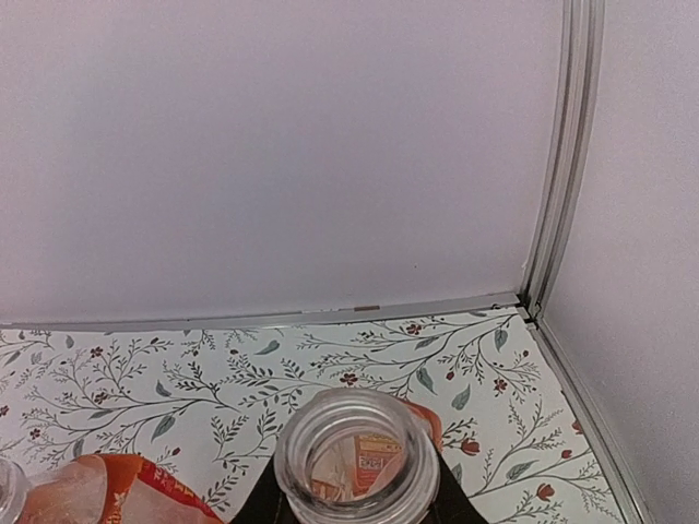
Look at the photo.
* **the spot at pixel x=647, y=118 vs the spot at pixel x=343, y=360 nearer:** the spot at pixel x=647, y=118
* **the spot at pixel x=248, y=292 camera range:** 0.415 m
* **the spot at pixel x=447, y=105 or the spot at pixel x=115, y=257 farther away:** the spot at pixel x=115, y=257
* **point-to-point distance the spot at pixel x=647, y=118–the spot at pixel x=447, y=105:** 0.187 m
